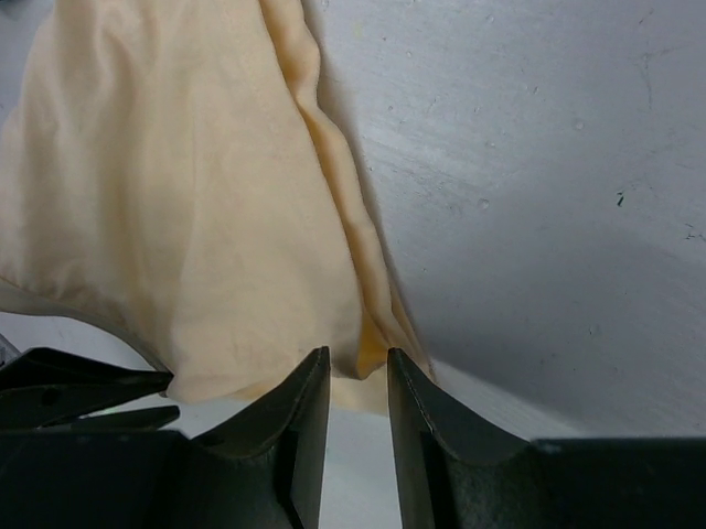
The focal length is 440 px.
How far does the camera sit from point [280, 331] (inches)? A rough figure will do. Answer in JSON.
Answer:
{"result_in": 7}
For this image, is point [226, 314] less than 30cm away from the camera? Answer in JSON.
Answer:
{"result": true}
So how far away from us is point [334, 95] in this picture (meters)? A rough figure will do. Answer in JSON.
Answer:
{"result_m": 0.13}
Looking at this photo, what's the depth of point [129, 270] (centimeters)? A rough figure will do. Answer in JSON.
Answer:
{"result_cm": 21}
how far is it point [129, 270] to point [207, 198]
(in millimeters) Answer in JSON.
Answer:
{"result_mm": 71}
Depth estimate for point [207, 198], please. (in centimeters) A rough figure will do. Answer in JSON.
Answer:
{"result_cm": 17}
